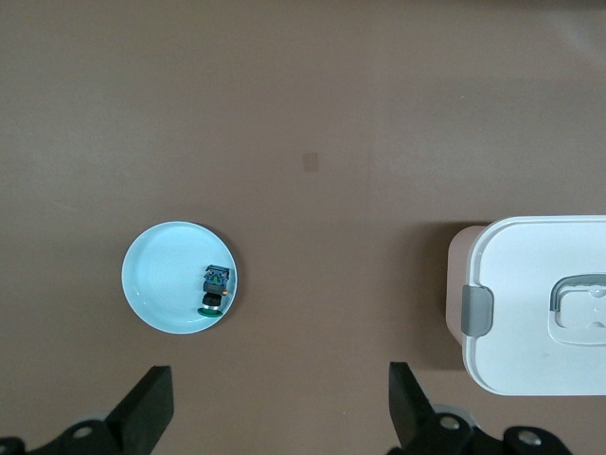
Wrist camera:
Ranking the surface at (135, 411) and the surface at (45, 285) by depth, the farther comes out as the surface at (45, 285).
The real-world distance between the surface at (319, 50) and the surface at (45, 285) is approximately fifty-nine centimetres.
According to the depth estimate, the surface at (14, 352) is sixty-one centimetres from the camera.
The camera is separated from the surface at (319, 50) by fifty-seven centimetres.
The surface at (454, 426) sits ten centimetres from the camera.
